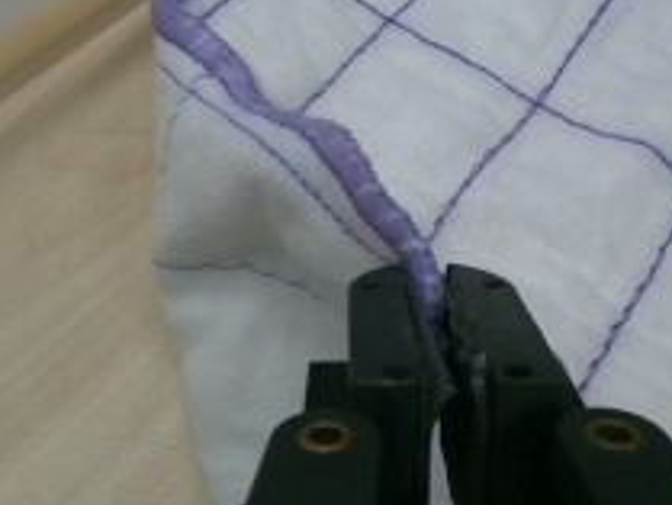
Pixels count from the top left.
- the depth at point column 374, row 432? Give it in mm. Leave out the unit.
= 70
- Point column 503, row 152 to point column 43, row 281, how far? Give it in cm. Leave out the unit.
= 10.7
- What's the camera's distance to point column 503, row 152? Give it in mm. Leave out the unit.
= 164
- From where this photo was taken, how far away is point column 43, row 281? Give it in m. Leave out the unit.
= 0.148
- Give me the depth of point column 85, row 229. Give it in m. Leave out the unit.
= 0.154
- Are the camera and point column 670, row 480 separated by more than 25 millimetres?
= Yes
